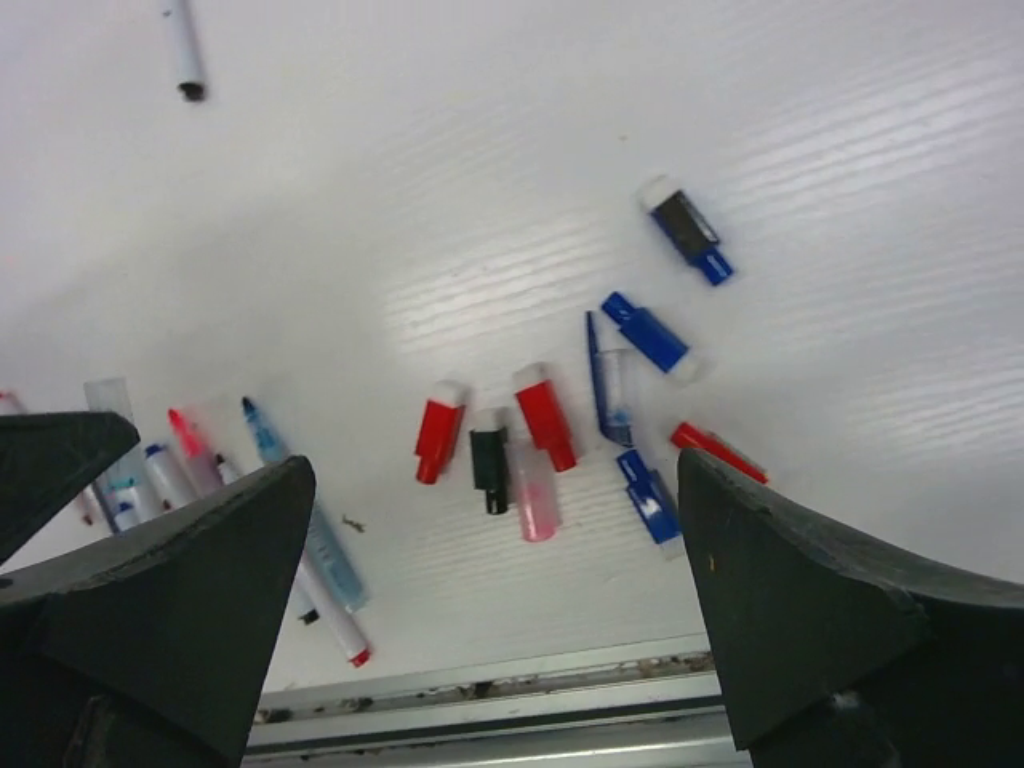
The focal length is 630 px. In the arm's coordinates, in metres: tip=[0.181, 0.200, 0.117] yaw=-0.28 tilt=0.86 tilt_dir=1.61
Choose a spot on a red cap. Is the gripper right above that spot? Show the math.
Red cap: at (688, 436)
Where the gripper would land: (588, 421)
Gap right in the picture ~ 0.037 m
Gap up in the picture ~ -0.003 m
Picture right, in the arm's axes = (cos(yaw), sin(yaw)) = (cos(-0.28), sin(-0.28)) = (0.961, -0.276)
Picture up, in the arm's axes = (-sin(yaw), cos(yaw)) = (0.276, 0.961)
Move = gap right * picture right + gap up * picture up = 0.037 * (0.961, -0.276) + (-0.003) * (0.276, 0.961) = (0.035, -0.013) m
Goal = tip + move = (0.181, 0.200) + (0.035, -0.013) = (0.216, 0.187) m
Length of the move = sqrt(0.035**2 + (-0.013)**2) = 0.037 m
Lined up (within 0.02 m)? 0.037 >= 0.02, so no
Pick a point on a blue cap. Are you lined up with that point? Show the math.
Blue cap: at (663, 348)
Where the gripper would land: (588, 421)
Gap right in the picture ~ 0.029 m
Gap up in the picture ~ 0.027 m
Picture right, in the arm's axes = (cos(yaw), sin(yaw)) = (cos(-0.28), sin(-0.28)) = (0.961, -0.276)
Picture up, in the arm's axes = (-sin(yaw), cos(yaw)) = (0.276, 0.961)
Move = gap right * picture right + gap up * picture up = 0.029 * (0.961, -0.276) + 0.027 * (0.276, 0.961) = (0.035, 0.018) m
Goal = tip + move = (0.181, 0.200) + (0.035, 0.018) = (0.216, 0.218) m
Length of the move = sqrt(0.035**2 + 0.018**2) = 0.039 m
Lined up (within 0.02 m)? 0.039 >= 0.02, so no
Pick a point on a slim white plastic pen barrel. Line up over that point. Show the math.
Slim white plastic pen barrel: at (180, 39)
Where the gripper would land: (588, 421)
Gap right in the picture ~ -0.172 m
Gap up in the picture ~ 0.161 m
Picture right, in the arm's axes = (cos(yaw), sin(yaw)) = (cos(-0.28), sin(-0.28)) = (0.961, -0.276)
Picture up, in the arm's axes = (-sin(yaw), cos(yaw)) = (0.276, 0.961)
Move = gap right * picture right + gap up * picture up = -0.172 * (0.961, -0.276) + 0.161 * (0.276, 0.961) = (-0.121, 0.202) m
Goal = tip + move = (0.181, 0.200) + (-0.121, 0.202) = (0.060, 0.402) m
Length of the move = sqrt((-0.121)**2 + 0.202**2) = 0.235 m
Lined up already (within 0.02 m)? 0.235 >= 0.02, so no
